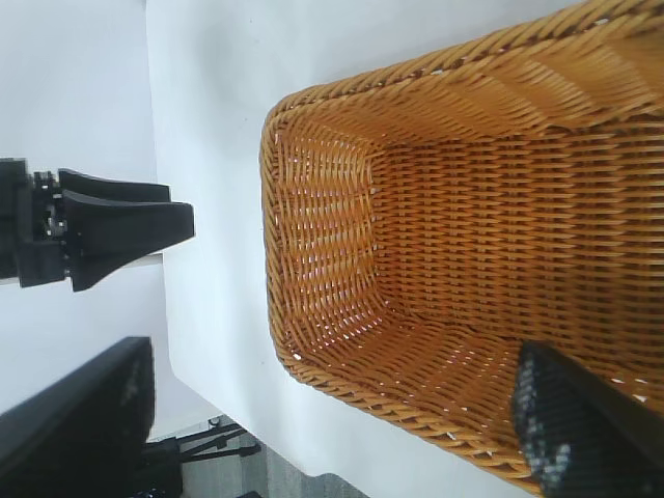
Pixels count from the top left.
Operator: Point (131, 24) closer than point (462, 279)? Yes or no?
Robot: no
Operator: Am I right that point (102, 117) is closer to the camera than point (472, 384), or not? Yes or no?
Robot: no
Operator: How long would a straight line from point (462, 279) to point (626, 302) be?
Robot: 98 mm
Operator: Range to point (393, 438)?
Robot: 413 mm
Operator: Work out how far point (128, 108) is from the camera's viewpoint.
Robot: 737 mm
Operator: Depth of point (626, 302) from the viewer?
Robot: 260 mm
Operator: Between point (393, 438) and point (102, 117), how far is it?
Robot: 565 mm
